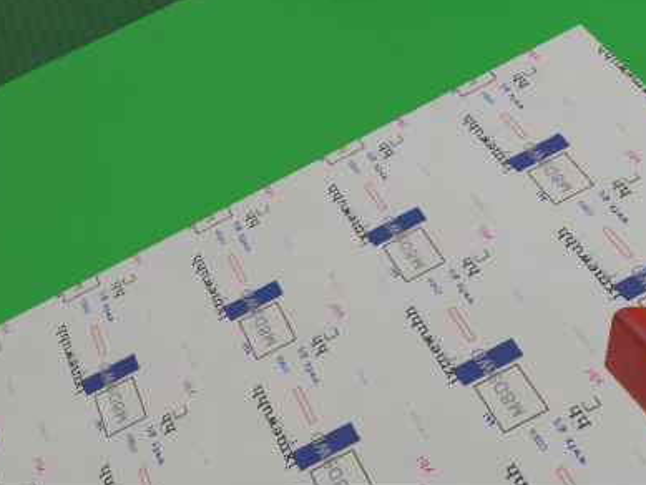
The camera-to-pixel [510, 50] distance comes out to 0.282 m.
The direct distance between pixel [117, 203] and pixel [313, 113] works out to 0.084 m.
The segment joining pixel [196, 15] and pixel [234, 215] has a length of 0.109 m.
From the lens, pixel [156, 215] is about 0.272 m away.
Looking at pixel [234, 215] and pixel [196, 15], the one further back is pixel [196, 15].
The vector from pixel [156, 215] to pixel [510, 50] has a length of 0.147 m.
